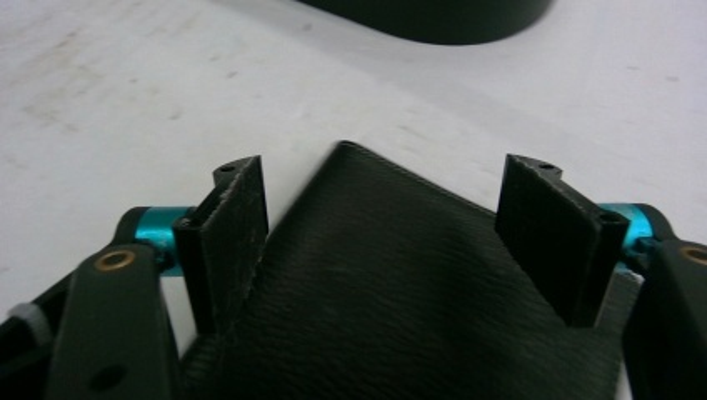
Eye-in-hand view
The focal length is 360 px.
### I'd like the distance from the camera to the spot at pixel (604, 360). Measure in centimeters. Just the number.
10.1

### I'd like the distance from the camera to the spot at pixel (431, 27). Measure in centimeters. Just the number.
17.8

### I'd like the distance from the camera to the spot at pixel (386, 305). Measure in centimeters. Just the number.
10.6

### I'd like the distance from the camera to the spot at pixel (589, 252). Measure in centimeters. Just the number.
7.5

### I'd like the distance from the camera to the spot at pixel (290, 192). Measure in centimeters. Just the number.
14.2

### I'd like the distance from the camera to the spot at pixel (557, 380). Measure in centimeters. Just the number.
9.8

